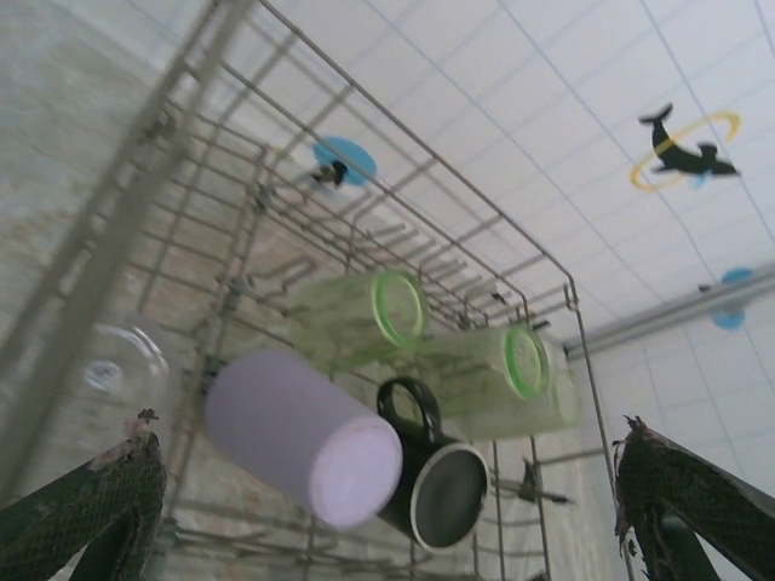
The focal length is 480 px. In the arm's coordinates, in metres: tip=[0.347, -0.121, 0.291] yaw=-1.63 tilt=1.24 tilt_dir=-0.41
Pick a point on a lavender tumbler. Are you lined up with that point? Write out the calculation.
Lavender tumbler: pixel (279, 418)
Where the gripper would land, going straight down: (32, 562)
Offset right in the image ≈ 0.071 m
Offset up in the image ≈ 0.069 m
Image right, in the arm's axes = (cos(yaw), sin(yaw)) = (cos(-1.63), sin(-1.63)) = (-0.059, -0.998)
Image up, in the arm's axes = (-sin(yaw), cos(yaw)) = (0.998, -0.059)
Move = offset right × image right + offset up × image up = 0.071 × (-0.059, -0.998) + 0.069 × (0.998, -0.059) = (0.065, -0.075) m
Target = tip + move = (0.347, -0.121) + (0.065, -0.075) = (0.412, -0.196) m
Length of the move = √(0.065² + (-0.075)²) = 0.099 m
Lined up (within 0.02 m)? 0.099 ≥ 0.02, so no
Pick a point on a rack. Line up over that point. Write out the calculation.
Rack: pixel (202, 223)
Where the gripper would land, going straight down: (32, 562)
Offset right in the image ≈ 0.031 m
Offset up in the image ≈ 0.266 m
Image right, in the arm's axes = (cos(yaw), sin(yaw)) = (cos(-1.63), sin(-1.63)) = (-0.059, -0.998)
Image up, in the arm's axes = (-sin(yaw), cos(yaw)) = (0.998, -0.059)
Move = offset right × image right + offset up × image up = 0.031 × (-0.059, -0.998) + 0.266 × (0.998, -0.059) = (0.264, -0.047) m
Target = tip + move = (0.347, -0.121) + (0.264, -0.047) = (0.611, -0.168) m
Length of the move = √(0.264² + (-0.047)²) = 0.268 m
Lined up to begin with (within 0.02 m)? 0.268 ≥ 0.02, so no
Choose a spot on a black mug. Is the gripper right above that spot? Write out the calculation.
Black mug: pixel (434, 507)
Where the gripper would land, going straight down: (32, 562)
Offset right in the image ≈ 0.208 m
Offset up in the image ≈ 0.039 m
Image right, in the arm's axes = (cos(yaw), sin(yaw)) = (cos(-1.63), sin(-1.63)) = (-0.059, -0.998)
Image up, in the arm's axes = (-sin(yaw), cos(yaw)) = (0.998, -0.059)
Move = offset right × image right + offset up × image up = 0.208 × (-0.059, -0.998) + 0.039 × (0.998, -0.059) = (0.027, -0.210) m
Target = tip + move = (0.347, -0.121) + (0.027, -0.210) = (0.374, -0.331) m
Length of the move = √(0.027² + (-0.210)²) = 0.212 m
Lined up (within 0.02 m)? 0.212 ≥ 0.02, so no
